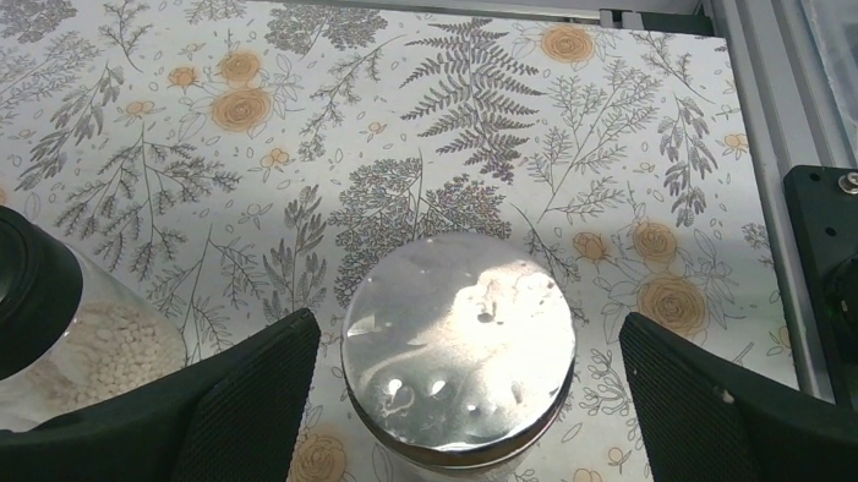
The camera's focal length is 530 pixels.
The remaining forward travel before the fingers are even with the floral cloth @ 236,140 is 19.6 cm.
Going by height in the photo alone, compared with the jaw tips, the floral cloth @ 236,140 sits higher.
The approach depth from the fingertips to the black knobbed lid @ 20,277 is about 2.5 cm.
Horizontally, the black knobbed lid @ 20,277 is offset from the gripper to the left.
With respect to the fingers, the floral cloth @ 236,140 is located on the left.
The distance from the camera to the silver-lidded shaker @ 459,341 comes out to 12.3 cm.
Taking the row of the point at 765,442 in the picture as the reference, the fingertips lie above it.
